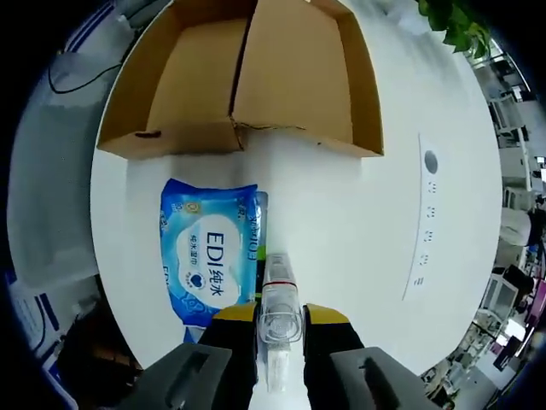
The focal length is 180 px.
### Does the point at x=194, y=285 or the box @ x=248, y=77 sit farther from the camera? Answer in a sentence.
The point at x=194, y=285 sits farther back.

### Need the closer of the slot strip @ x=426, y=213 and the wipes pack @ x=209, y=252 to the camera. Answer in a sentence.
The wipes pack is nearer.

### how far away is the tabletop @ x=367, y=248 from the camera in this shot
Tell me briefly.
About 22.7 centimetres.

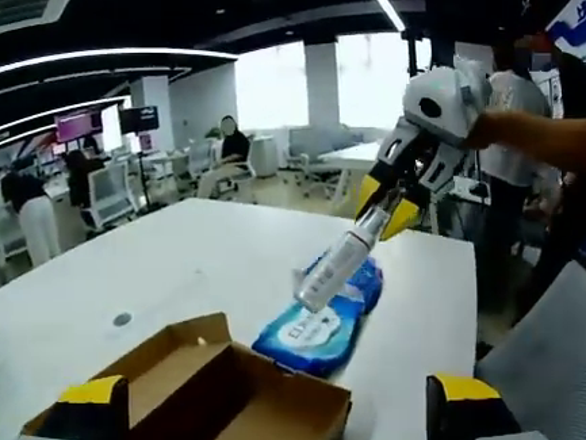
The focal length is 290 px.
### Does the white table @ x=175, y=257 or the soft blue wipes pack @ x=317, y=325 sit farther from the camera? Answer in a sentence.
The white table sits farther back.

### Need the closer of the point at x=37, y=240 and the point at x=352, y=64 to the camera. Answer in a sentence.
The point at x=37, y=240 is nearer.

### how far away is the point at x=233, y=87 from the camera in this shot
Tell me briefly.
About 577.7 centimetres.

